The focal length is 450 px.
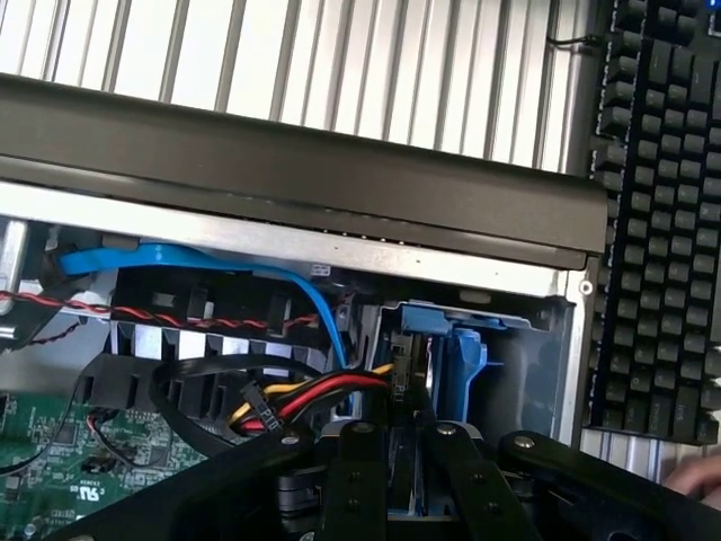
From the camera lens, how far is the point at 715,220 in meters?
0.319

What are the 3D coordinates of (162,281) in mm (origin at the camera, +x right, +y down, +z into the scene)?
(-93, 3, 208)

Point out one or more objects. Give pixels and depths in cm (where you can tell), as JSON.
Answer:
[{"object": "flat blue data cable", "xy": [203, 262]}, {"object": "black keyboard", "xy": [659, 213], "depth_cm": 31.2}, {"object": "disk", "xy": [450, 355], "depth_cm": 20.7}]

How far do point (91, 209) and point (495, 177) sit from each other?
137mm

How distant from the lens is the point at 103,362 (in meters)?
0.211

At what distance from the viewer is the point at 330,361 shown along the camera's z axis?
0.217 m

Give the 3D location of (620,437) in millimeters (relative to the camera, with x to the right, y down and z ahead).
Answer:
(201, 125, 338)

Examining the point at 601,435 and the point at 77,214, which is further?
the point at 601,435

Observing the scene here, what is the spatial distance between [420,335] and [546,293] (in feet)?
0.155

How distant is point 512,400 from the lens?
201mm

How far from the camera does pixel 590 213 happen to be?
159 mm

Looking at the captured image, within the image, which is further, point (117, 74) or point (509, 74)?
point (509, 74)

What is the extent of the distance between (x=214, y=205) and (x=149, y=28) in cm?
25.9

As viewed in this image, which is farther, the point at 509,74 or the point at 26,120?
the point at 509,74

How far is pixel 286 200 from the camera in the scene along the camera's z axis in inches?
5.77

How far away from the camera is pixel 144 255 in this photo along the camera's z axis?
0.494 feet

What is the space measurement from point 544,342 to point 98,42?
0.356 meters

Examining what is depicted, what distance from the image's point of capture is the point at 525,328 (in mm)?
179
